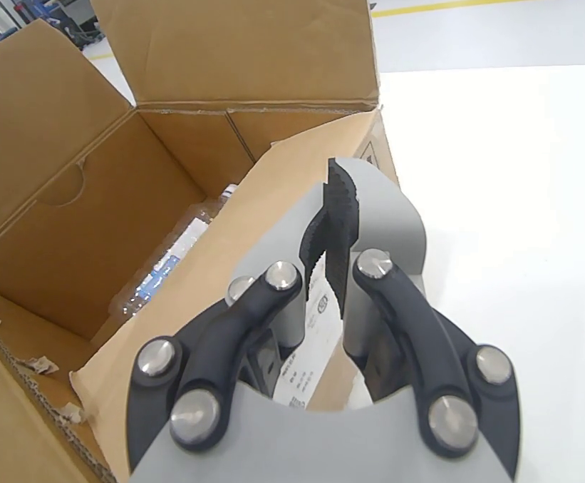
- the depth at pixel (429, 5)?
- Pixel (429, 5) has a depth from the camera of 1860 mm.
- What's the distance to pixel (65, 220) from the camera position?
- From where the picture was taken, pixel (65, 220) is about 366 mm away.
- Tell me the distance from the camera to pixel (18, 149).
- Pixel (18, 149) lies at roughly 328 mm from the camera.
